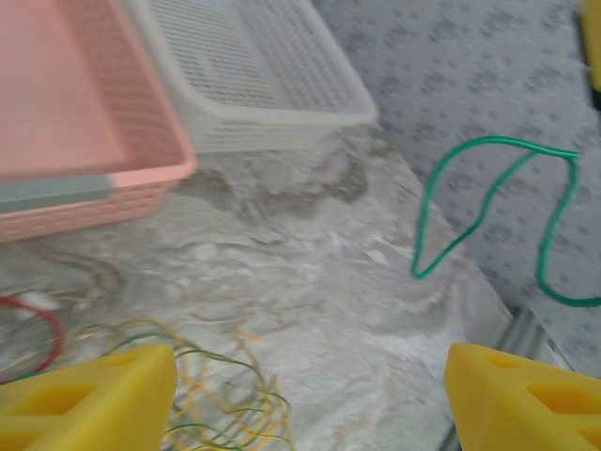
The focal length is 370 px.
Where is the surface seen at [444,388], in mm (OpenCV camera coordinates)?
(164, 190, 429)

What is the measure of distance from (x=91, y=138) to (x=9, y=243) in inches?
4.61

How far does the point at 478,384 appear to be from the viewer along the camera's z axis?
3.06 inches

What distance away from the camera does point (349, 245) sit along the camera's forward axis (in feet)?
1.510

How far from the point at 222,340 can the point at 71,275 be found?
0.123 m

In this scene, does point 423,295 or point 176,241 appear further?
point 423,295

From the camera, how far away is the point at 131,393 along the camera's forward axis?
0.240ft

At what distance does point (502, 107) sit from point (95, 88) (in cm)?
59.0

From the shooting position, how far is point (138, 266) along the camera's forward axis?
0.297 meters

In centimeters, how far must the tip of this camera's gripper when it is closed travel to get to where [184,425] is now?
21.3

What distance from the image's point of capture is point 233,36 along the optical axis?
21.08 inches

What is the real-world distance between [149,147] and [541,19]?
0.589 meters

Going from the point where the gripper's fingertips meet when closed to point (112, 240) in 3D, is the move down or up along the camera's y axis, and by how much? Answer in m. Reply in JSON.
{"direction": "up", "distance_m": 0.024}

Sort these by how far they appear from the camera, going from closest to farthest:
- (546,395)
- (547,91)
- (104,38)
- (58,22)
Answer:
(546,395) → (104,38) → (58,22) → (547,91)

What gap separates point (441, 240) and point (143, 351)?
1.893ft

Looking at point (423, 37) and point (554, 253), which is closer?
point (554, 253)

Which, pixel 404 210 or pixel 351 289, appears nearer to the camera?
pixel 351 289

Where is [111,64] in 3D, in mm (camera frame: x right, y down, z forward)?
(-172, -144, 324)

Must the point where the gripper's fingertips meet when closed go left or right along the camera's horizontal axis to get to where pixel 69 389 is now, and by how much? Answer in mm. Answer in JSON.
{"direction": "left", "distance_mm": 48}

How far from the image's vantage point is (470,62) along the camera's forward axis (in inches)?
24.37

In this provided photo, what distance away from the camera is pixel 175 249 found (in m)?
0.322

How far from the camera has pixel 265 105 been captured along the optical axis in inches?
19.45

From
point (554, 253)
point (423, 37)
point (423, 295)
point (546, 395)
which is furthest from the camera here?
point (423, 37)

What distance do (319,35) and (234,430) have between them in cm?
46.0

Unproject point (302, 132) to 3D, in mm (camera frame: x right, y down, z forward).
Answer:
(-3, -106, 420)

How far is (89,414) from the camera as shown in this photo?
0.061 meters

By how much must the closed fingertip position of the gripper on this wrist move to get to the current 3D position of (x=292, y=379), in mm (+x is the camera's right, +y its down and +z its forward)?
(-12, 100, 232)
